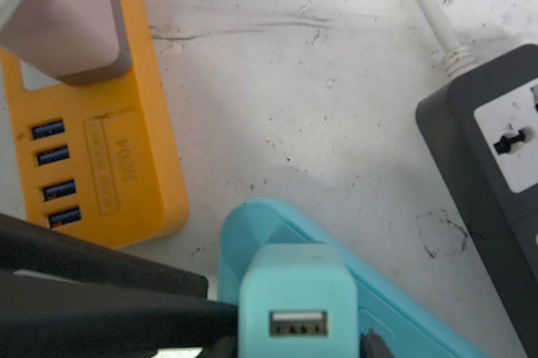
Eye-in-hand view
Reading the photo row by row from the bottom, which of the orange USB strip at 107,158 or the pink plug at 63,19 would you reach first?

the orange USB strip

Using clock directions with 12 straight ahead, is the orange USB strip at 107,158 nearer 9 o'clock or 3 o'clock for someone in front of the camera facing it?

3 o'clock

